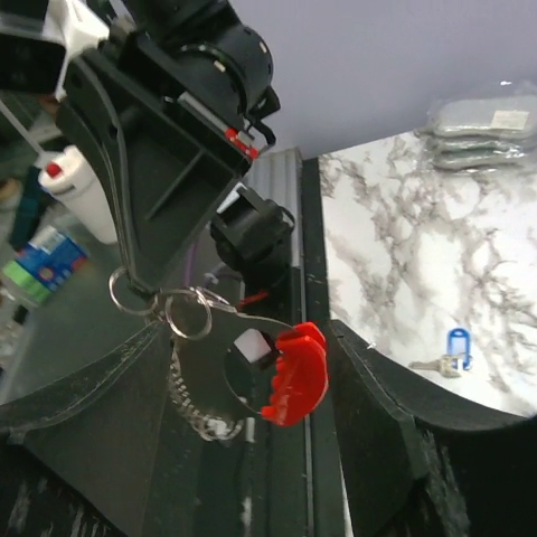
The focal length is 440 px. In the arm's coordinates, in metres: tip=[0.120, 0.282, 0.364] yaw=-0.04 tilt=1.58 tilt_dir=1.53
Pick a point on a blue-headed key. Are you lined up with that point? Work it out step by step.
Blue-headed key: at (453, 346)
Where the gripper would land if lowered straight down: (381, 527)
Gap right in the picture ~ 0.108 m
Gap up in the picture ~ 0.169 m
Picture right, in the arm's axes = (cos(yaw), sin(yaw)) = (cos(-0.04), sin(-0.04)) = (0.999, -0.040)
Picture up, in the arm's axes = (-sin(yaw), cos(yaw)) = (0.040, 0.999)
Move = gap right * picture right + gap up * picture up = 0.108 * (0.999, -0.040) + 0.169 * (0.040, 0.999) = (0.115, 0.165) m
Target = tip + move = (0.120, 0.282) + (0.115, 0.165) = (0.235, 0.447) m
Length of the move = sqrt(0.115**2 + 0.165**2) = 0.201 m
Lined up (within 0.02 m)? 0.201 >= 0.02, so no
